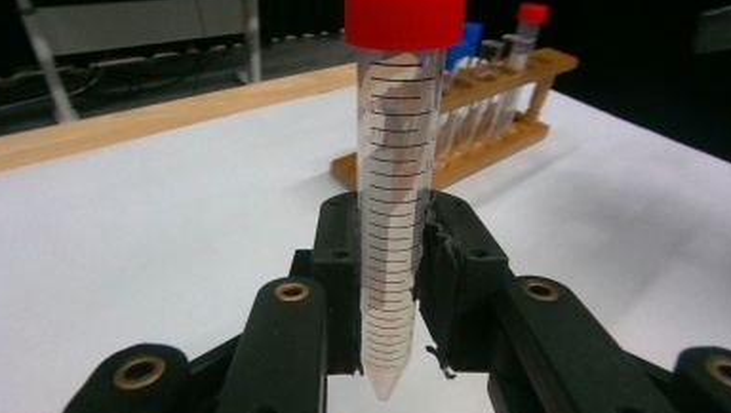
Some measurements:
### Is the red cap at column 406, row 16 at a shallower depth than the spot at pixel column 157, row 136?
Yes.

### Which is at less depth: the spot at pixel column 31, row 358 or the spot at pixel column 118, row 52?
The spot at pixel column 31, row 358.

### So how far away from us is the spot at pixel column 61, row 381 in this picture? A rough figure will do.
About 19 centimeters.

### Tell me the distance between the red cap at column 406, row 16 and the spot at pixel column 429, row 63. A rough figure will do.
About 1 centimeter.

